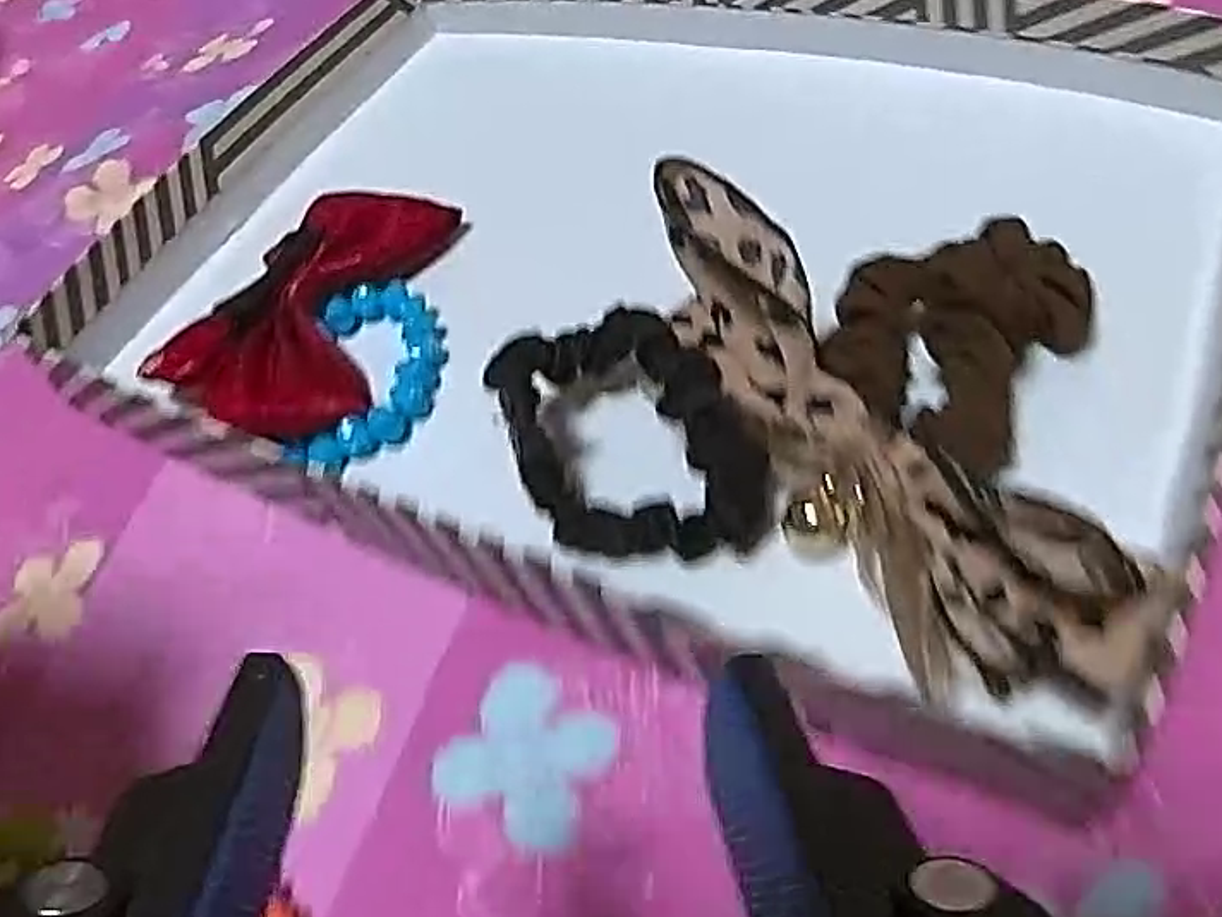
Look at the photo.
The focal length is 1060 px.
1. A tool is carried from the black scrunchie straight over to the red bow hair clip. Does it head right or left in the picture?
Left.
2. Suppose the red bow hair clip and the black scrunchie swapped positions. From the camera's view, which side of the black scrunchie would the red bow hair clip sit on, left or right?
Right.
